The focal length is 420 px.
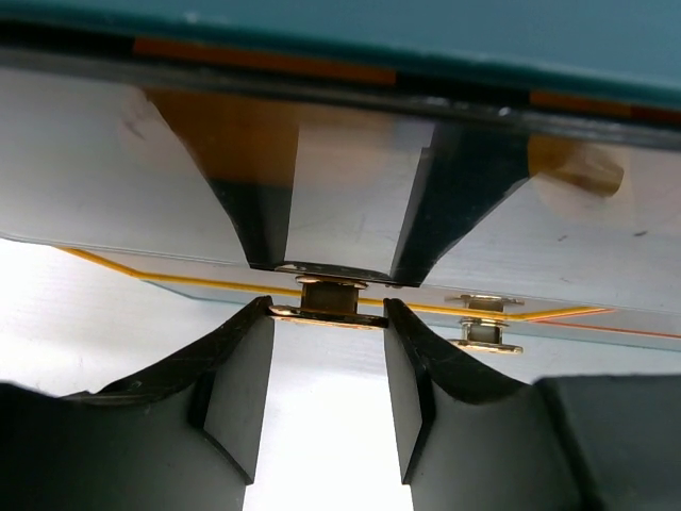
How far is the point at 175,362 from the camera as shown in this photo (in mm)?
89

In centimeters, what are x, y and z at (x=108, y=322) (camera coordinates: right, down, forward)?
(-14.0, 3.6, 24.6)

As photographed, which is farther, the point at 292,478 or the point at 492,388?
the point at 292,478

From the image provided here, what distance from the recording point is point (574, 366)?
0.26 m

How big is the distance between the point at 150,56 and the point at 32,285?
25.8cm

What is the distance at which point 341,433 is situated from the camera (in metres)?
0.24

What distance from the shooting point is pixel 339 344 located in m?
0.25

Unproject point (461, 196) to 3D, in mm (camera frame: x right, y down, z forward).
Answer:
(21, -12, 74)

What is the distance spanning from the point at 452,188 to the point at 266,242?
5.3cm

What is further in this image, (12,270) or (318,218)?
(12,270)

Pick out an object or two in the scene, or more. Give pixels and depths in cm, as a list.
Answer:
- drawer knob (328, 296): 13.8 cm

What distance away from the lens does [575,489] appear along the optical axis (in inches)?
1.31

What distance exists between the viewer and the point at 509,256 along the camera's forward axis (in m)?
0.10

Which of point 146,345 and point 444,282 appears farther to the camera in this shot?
point 146,345

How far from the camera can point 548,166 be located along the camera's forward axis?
0.205ft

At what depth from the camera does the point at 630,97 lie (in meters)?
0.05

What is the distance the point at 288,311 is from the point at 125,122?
3.30 inches

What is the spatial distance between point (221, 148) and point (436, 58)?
0.04 meters
